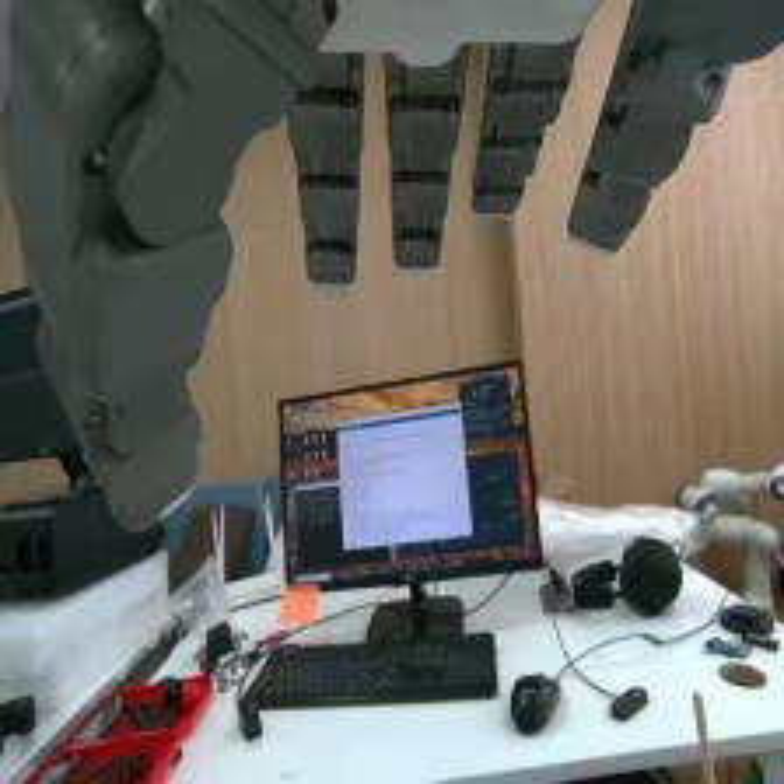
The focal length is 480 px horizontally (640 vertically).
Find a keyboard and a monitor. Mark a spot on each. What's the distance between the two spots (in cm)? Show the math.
Keyboard: pixel (460, 666), depth ≈ 80.7 cm
Monitor: pixel (418, 484), depth ≈ 99.0 cm
Difference across the image ≈ 21.5 cm
Depth difference = 99.0 − 80.7 = 18.3 cm
Total distance = √(difference across the image² + depth difference²) = √(21.5² + 18.3²) = 28.2 cm
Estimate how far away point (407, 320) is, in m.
2.652
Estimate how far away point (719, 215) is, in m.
2.441
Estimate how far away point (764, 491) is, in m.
2.245
